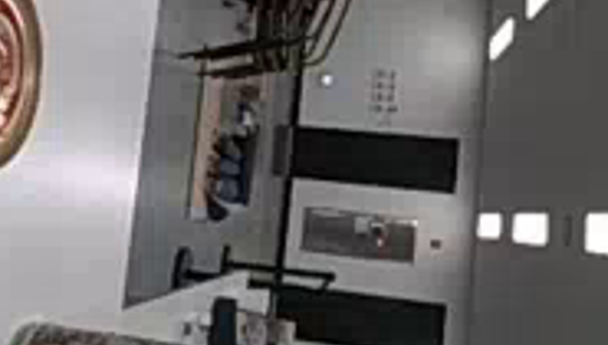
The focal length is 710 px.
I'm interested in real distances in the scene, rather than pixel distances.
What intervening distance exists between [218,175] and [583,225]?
293.0 centimetres

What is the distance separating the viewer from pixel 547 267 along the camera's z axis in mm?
6974

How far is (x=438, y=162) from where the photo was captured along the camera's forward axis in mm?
9393

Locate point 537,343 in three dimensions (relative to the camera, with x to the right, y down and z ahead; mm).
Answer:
(2077, 1549, 7072)

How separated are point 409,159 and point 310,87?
1.56 metres

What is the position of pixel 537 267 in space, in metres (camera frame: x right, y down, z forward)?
(2.157, 0.887, 7.296)

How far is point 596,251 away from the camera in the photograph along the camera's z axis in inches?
223.70

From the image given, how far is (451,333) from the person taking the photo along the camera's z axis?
373.78 inches

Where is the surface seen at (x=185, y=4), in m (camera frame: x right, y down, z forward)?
(-0.676, -0.954, 3.937)

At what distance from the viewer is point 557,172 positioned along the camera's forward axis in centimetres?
693.8

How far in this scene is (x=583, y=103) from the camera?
6.32 m

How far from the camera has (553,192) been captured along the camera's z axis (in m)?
6.96

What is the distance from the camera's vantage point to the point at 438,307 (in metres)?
9.48

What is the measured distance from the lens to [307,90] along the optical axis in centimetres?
951.5

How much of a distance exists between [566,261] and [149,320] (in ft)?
19.30

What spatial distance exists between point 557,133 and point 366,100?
2.90 meters

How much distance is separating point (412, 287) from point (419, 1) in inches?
143.41

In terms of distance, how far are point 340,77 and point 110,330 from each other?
9.04 metres
